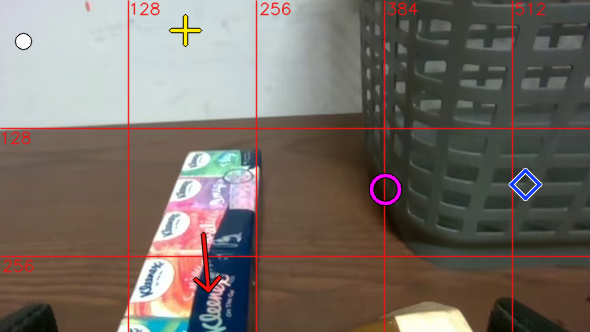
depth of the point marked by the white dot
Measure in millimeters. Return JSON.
{"estimate_mm": 534}
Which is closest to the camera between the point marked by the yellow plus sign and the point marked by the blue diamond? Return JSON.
{"estimate": "point marked by the blue diamond"}
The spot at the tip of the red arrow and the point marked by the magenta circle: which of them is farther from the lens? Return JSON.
{"estimate": "point marked by the magenta circle"}
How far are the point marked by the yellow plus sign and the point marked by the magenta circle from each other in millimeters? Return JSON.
{"estimate_mm": 341}
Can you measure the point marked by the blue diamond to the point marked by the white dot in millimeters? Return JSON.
{"estimate_mm": 601}
